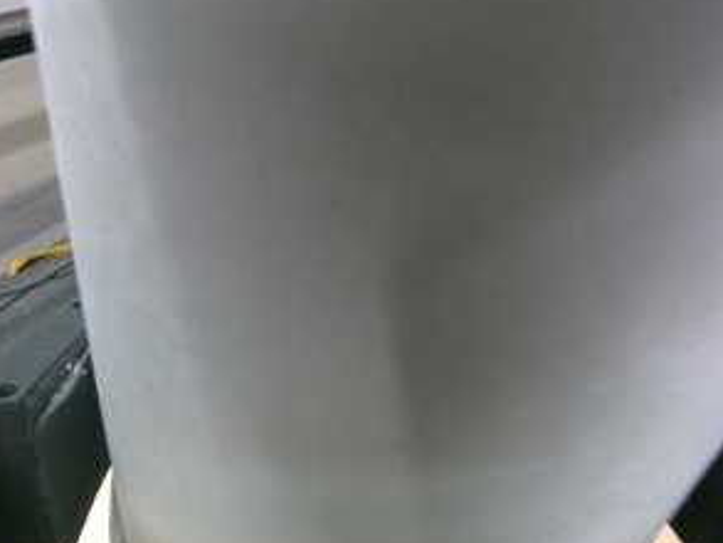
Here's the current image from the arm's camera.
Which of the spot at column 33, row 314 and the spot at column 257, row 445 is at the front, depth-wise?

the spot at column 257, row 445

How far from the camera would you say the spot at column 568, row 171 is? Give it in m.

0.041 meters

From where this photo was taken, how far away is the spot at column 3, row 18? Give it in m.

1.150 meters

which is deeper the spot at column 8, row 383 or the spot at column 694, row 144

the spot at column 8, row 383

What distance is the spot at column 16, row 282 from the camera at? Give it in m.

1.423 meters

